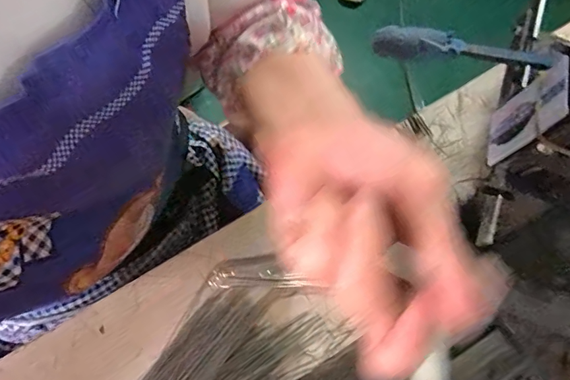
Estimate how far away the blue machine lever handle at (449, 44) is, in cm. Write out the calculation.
Edge pixels: (372, 40), (559, 54)
True span ≈ 17.4 cm
Span in the image = √((559 − 372)² + (54 − 40)²) = 188 px
Focal length ≈ 430 px
Distance from the camera = focal length × true span / span in the image = 430 × 17.4 / 188 = 39.8 cm
